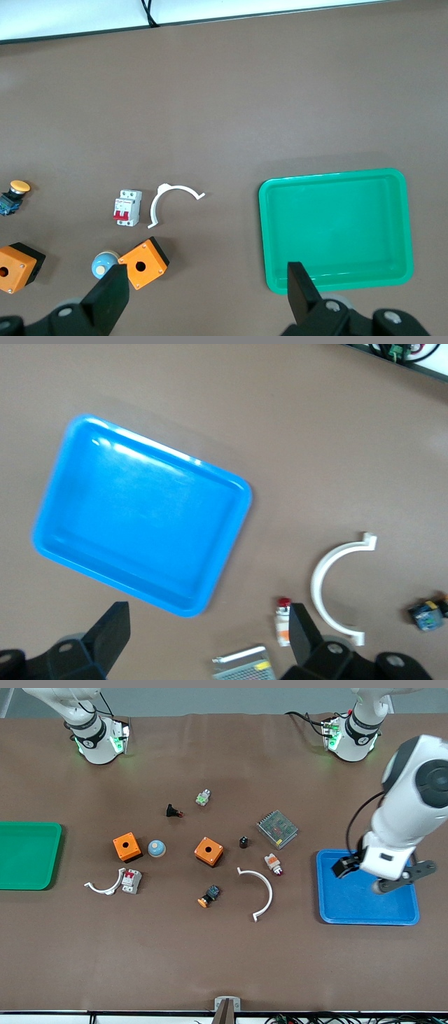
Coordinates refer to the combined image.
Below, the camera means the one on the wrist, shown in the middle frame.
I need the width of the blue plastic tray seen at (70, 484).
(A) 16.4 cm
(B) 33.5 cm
B
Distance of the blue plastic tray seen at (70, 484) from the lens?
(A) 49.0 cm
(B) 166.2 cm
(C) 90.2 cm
A
